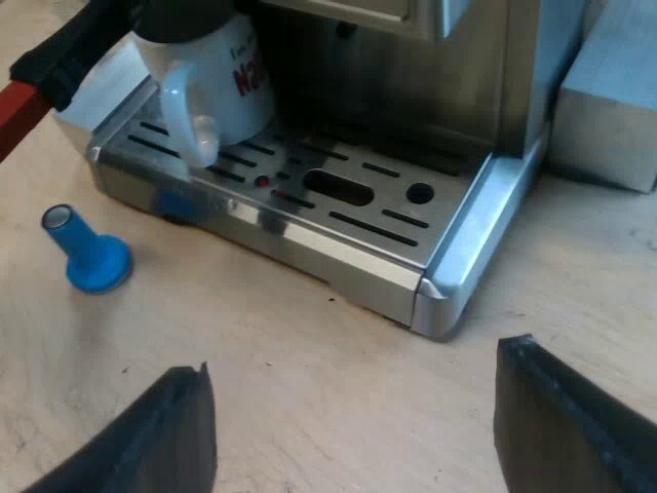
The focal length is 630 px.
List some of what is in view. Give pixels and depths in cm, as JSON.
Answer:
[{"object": "wooden table", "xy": [308, 359], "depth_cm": 43.2}, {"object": "pale box", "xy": [616, 113], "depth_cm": 41.5}, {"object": "mug", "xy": [210, 82], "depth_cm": 42.7}, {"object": "blue tamper", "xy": [87, 252], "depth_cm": 46.6}, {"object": "slotted tray", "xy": [339, 221], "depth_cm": 42.1}]

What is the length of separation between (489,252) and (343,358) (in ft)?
0.401

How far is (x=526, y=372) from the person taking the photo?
0.339 ft

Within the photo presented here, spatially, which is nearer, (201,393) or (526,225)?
(201,393)

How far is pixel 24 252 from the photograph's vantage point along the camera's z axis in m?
0.526

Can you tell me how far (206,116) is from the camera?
1.472 feet

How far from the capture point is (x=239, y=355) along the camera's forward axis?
44.2 centimetres

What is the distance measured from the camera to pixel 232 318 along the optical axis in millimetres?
459

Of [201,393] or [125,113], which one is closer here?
[201,393]

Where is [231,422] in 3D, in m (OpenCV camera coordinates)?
(-0.070, 0.109, 0.415)

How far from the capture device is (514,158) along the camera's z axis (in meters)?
0.431

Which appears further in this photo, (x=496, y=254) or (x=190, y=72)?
(x=496, y=254)

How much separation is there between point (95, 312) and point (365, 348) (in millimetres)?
211

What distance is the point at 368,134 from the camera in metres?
0.460

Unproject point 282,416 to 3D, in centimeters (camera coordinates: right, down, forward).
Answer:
(-3.6, 10.4, 41.2)

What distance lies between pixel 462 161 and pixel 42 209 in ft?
1.191

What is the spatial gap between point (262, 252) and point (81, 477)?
387 millimetres

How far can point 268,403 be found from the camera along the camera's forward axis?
41.9 centimetres
